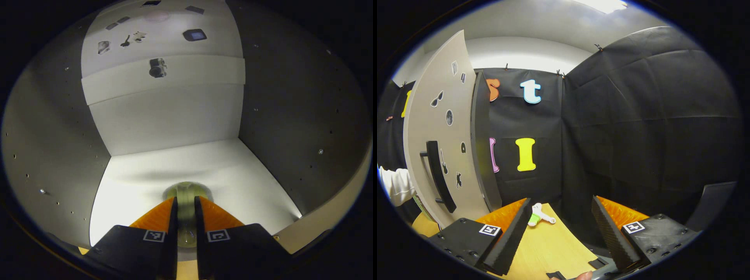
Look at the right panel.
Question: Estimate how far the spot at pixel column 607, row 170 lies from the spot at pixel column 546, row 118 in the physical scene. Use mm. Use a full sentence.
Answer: The spot at pixel column 546, row 118 and the spot at pixel column 607, row 170 sit about 738 mm from each other.

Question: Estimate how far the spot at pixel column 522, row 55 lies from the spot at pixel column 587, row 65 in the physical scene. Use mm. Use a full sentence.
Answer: The spot at pixel column 587, row 65 and the spot at pixel column 522, row 55 sit about 706 mm from each other.

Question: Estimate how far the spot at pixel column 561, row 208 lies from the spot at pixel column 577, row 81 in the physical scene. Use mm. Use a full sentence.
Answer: The spot at pixel column 577, row 81 and the spot at pixel column 561, row 208 sit about 1459 mm from each other.

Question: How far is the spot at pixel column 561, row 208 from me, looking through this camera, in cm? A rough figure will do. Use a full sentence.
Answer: The spot at pixel column 561, row 208 is at a depth of 120 cm.

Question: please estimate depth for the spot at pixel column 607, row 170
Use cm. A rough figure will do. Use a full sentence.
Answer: The estimated depth of the spot at pixel column 607, row 170 from the camera is 68 cm.

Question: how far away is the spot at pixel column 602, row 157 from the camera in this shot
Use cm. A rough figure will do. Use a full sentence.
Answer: The spot at pixel column 602, row 157 appears at a camera distance of 72 cm.

